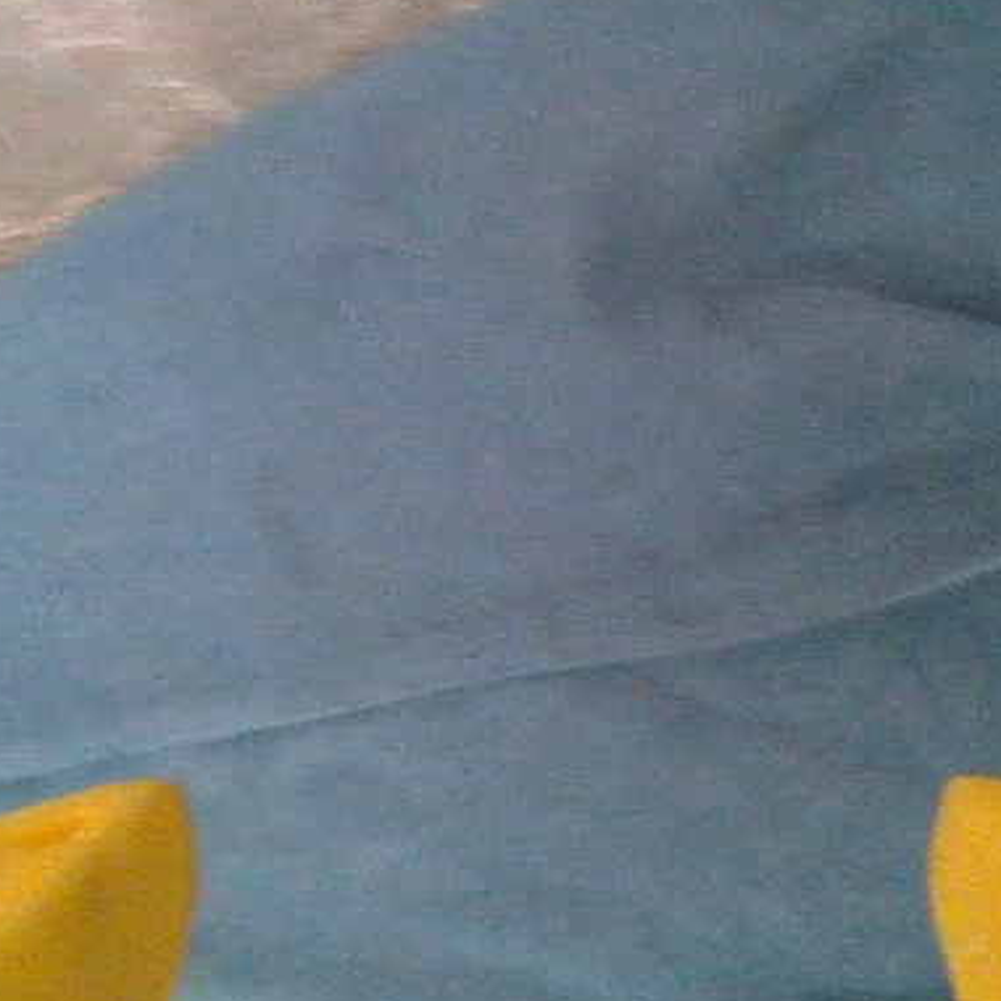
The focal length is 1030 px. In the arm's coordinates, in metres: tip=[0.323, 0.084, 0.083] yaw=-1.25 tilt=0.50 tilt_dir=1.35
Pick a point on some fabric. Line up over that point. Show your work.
Fabric: pixel (786, 380)
Where the gripper would land: (751, 596)
Gap right in the picture ≈ 0.004 m
Gap up in the picture ≈ 0.032 m
Picture right, in the arm's axes = (cos(yaw), sin(yaw)) = (cos(-1.25), sin(-1.25)) = (0.315, -0.949)
Picture up, in the arm's axes = (-sin(yaw), cos(yaw)) = (0.949, 0.315)
Move = gap right · picture right + gap up · picture up = 0.004 · (0.315, -0.949) + 0.032 · (0.949, 0.315) = (0.032, 0.006) m
Target = tip + move = (0.323, 0.084) + (0.032, 0.006) = (0.355, 0.090) m
Length of the move = √(0.032² + 0.006²) = 0.033 m
Lined up already (within 0.02 m)? 0.033 ≥ 0.02, so no
